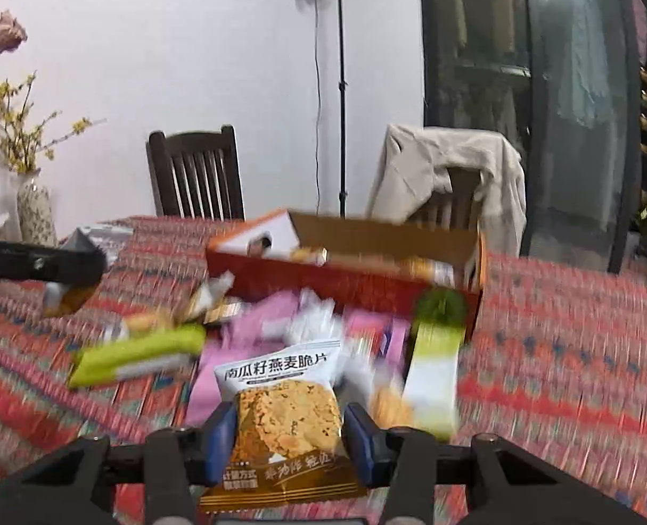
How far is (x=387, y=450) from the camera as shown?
0.299 feet

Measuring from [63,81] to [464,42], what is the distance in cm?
188.0

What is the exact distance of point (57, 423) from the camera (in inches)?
10.20

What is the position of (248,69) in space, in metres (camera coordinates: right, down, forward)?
(-0.274, -0.766, 1.402)

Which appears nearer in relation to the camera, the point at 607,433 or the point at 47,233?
the point at 607,433

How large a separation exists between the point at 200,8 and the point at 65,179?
76.8 centimetres

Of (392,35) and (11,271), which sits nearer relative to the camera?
(11,271)

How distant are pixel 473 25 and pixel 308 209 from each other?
1.379m

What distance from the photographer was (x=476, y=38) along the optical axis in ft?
5.779

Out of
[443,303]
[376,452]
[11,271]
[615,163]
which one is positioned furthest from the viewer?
[615,163]

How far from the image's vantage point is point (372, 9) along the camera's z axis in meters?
1.702

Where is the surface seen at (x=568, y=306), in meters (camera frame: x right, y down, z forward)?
(0.357, 0.050, 0.493)

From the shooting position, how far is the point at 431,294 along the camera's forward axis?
0.390 m

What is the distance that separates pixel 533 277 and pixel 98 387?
632 millimetres

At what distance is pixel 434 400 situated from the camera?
0.283m

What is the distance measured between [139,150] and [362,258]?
0.745 m

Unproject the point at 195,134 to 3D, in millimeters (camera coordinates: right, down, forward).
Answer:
(-397, -419, 1177)

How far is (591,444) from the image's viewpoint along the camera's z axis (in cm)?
24.4

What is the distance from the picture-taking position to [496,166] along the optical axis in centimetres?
120.7

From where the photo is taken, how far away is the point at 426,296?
0.392m

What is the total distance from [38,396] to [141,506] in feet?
0.597

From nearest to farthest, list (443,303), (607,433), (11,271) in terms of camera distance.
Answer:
(11,271) → (607,433) → (443,303)

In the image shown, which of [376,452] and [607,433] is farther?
[607,433]
